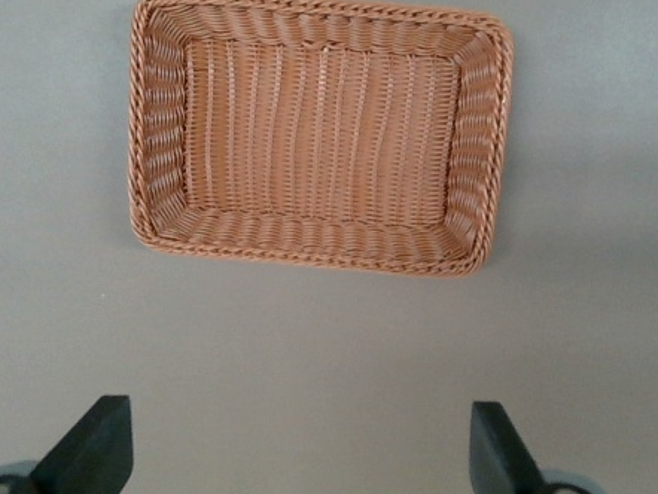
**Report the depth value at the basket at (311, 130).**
58.7 centimeters.

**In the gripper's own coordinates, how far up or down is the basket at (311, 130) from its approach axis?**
Up by 11.1 centimeters.

